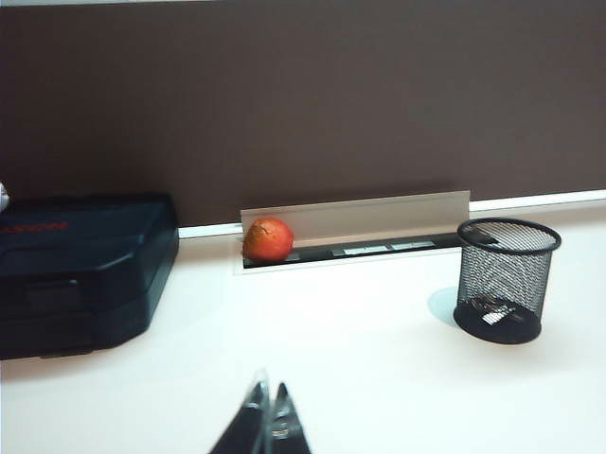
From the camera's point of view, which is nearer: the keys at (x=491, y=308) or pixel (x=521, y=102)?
The keys at (x=491, y=308).
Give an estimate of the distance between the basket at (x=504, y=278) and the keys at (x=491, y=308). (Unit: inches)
1.4 in.
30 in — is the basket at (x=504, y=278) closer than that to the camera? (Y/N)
Y.
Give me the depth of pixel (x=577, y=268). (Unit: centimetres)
54.9 cm.
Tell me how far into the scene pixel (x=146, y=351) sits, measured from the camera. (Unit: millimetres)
426 mm.
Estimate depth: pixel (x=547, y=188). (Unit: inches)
29.7 in.
